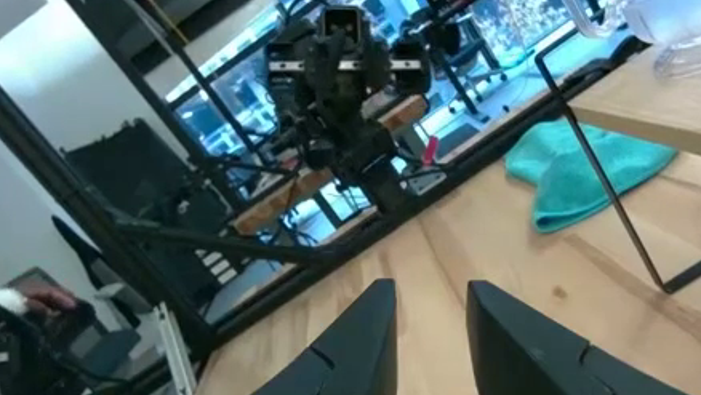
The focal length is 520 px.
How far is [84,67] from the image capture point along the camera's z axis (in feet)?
13.669

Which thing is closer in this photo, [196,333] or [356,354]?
[356,354]

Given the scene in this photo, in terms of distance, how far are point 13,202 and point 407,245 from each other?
3.796 meters

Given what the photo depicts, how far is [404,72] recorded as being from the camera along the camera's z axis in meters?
0.608

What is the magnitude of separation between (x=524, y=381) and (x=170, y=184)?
2.240 m

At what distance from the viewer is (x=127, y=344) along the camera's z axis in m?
3.080

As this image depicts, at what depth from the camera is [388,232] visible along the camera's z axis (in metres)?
0.767

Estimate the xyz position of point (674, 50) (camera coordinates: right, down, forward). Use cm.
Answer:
(15.2, -6.9, 23.4)

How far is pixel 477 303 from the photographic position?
3.85 inches

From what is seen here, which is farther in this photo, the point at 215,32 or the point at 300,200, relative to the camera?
the point at 215,32

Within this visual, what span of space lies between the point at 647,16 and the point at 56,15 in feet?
15.227

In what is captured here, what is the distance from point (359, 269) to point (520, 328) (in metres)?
0.642

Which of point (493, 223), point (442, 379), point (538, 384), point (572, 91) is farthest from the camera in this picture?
point (572, 91)

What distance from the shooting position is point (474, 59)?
15.482 feet

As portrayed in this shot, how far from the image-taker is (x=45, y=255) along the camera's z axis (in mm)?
3779

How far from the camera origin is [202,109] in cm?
468.8

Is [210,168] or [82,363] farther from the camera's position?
[210,168]

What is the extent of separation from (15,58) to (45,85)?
26.1 centimetres

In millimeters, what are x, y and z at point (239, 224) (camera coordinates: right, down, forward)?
(-376, 95, 1825)

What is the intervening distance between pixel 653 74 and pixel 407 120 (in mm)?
465

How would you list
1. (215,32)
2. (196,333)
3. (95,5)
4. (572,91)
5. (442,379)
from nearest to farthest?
(442,379), (572,91), (196,333), (95,5), (215,32)

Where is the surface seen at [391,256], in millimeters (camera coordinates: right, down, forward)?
(55, 78, 680)

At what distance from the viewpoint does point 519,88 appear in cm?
435.1
